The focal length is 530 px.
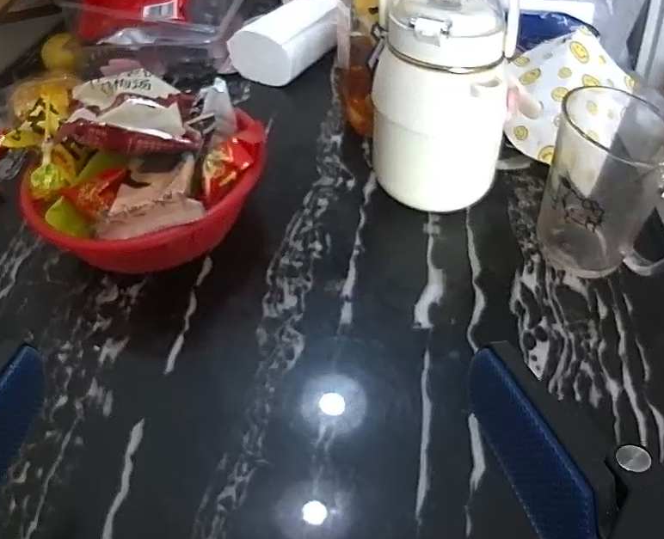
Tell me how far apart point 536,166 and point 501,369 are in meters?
0.37

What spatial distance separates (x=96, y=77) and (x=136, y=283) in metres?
0.32

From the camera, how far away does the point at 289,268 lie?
1.176 ft

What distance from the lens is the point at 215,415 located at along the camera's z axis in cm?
28.4

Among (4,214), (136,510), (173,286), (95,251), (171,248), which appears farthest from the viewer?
(4,214)

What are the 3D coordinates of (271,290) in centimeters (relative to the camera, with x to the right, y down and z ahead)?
(-3.9, 1.4, 34.5)

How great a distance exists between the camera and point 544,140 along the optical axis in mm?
413

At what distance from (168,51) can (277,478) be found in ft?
1.47

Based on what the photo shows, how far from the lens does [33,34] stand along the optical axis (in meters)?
0.66

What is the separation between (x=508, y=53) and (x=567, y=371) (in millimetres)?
201

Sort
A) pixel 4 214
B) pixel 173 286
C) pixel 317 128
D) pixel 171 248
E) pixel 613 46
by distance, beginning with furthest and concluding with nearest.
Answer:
pixel 613 46
pixel 317 128
pixel 4 214
pixel 173 286
pixel 171 248

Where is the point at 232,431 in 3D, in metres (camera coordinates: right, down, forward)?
(-0.052, 0.090, 0.278)

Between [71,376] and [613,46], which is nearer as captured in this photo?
[71,376]

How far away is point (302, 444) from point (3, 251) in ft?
0.92

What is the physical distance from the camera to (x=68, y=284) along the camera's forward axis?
34.4cm

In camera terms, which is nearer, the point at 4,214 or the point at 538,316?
the point at 538,316

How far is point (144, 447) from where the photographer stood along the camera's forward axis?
268mm

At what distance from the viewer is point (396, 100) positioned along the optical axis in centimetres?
33.2

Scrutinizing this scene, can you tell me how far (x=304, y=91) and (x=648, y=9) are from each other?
1.80m

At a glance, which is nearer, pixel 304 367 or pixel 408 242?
pixel 304 367

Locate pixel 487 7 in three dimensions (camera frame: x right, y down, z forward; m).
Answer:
(0.102, -0.158, 0.292)

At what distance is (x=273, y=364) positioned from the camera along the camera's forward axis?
0.31 meters

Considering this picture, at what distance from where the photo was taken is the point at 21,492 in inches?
9.45
